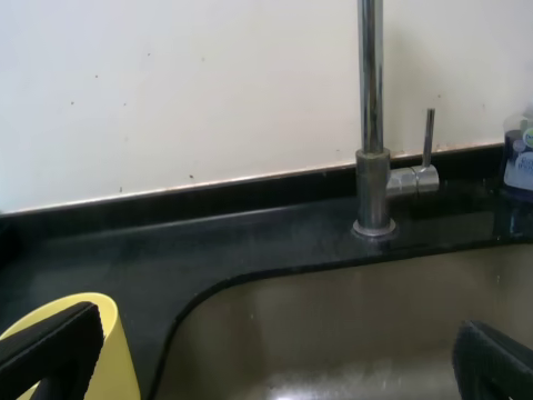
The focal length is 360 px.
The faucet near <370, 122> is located 13 in from the end effector's fingertips.
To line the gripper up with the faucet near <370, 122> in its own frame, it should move 4 in right and 1 in down.
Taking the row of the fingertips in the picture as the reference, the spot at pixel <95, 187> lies above it.
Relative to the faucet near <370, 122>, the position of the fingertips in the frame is lower.
